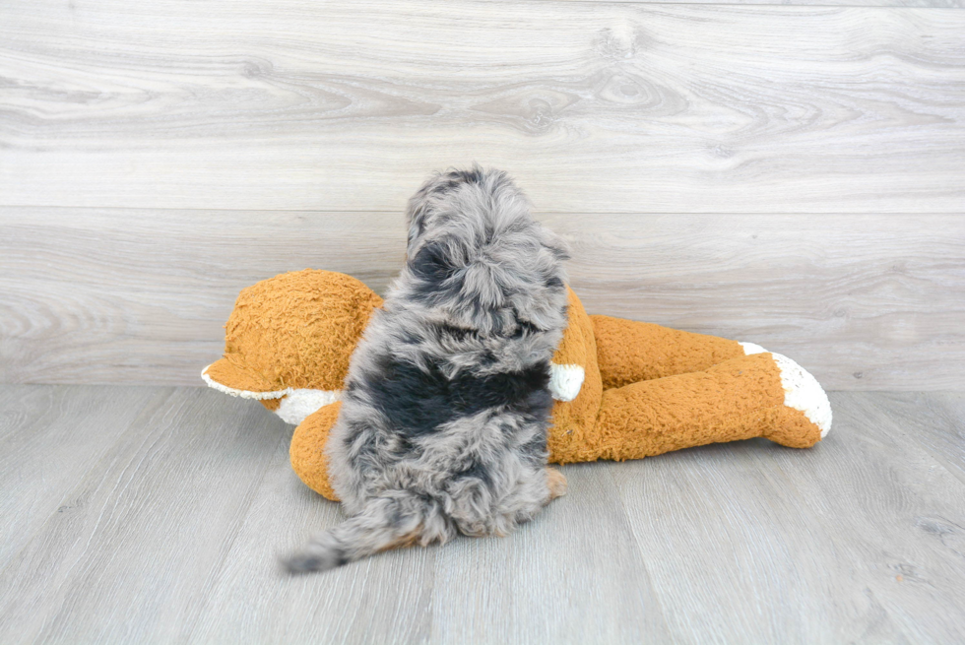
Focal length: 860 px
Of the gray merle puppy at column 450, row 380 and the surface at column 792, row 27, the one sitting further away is the surface at column 792, row 27.
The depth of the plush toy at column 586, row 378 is 724 mm.
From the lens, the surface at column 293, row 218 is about 820 mm away.
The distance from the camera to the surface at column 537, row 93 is 792 mm.
